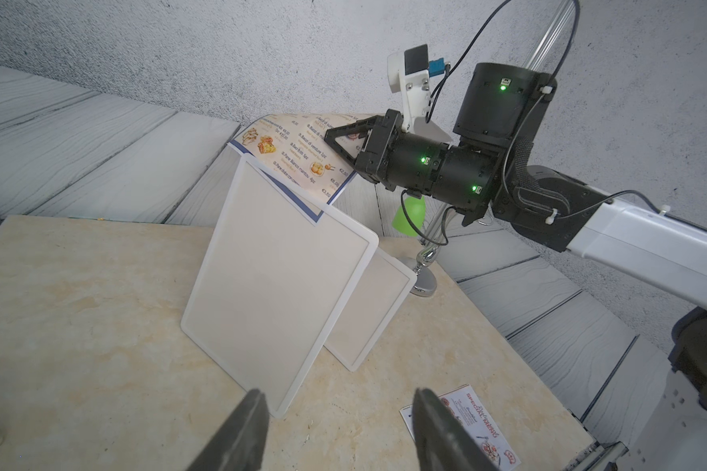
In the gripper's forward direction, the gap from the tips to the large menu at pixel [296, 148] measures 29 cm.
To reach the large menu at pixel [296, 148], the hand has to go left.
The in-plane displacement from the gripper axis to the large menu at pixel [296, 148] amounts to 5 cm left and 4 cm up.
